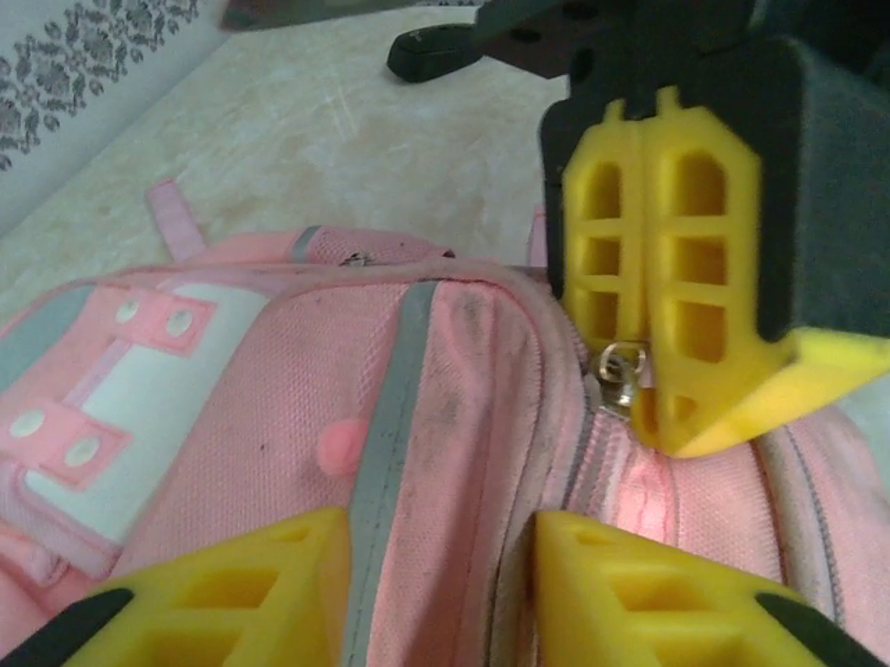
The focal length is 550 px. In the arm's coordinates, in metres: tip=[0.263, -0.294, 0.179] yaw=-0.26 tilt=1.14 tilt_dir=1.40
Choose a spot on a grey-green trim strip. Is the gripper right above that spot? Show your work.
Grey-green trim strip: pixel (378, 482)
Going straight down, the gripper lands at: (448, 552)
Error right in the image ≈ -0.014 m
Error up in the image ≈ 0.015 m
Image right, in the arm's axes = (cos(yaw), sin(yaw)) = (cos(-0.26), sin(-0.26)) = (0.966, -0.257)
Image up, in the arm's axes = (-sin(yaw), cos(yaw)) = (0.257, 0.966)
Move = error right · image right + error up · image up = -0.014 · (0.966, -0.257) + 0.015 · (0.257, 0.966) = (-0.010, 0.018) m
Target = tip + move = (0.263, -0.294) + (-0.010, 0.018) = (0.253, -0.276) m
Distance to move = √((-0.010)² + 0.018²) = 0.021 m
Lined up (within 0.02 m)? 0.021 ≥ 0.02, so no
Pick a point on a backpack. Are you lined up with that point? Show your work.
Backpack: pixel (397, 341)
Going straight down, the gripper lands at: (448, 552)
Error right in the image ≈ -0.010 m
Error up in the image ≈ 0.046 m
Image right, in the arm's axes = (cos(yaw), sin(yaw)) = (cos(-0.26), sin(-0.26)) = (0.966, -0.257)
Image up, in the arm's axes = (-sin(yaw), cos(yaw)) = (0.257, 0.966)
Move = error right · image right + error up · image up = -0.010 · (0.966, -0.257) + 0.046 · (0.257, 0.966) = (0.002, 0.047) m
Target = tip + move = (0.263, -0.294) + (0.002, 0.047) = (0.265, -0.247) m
Distance to move = √(0.002² + 0.047²) = 0.047 m
Lined up (within 0.02 m)? 0.047 ≥ 0.02, so no
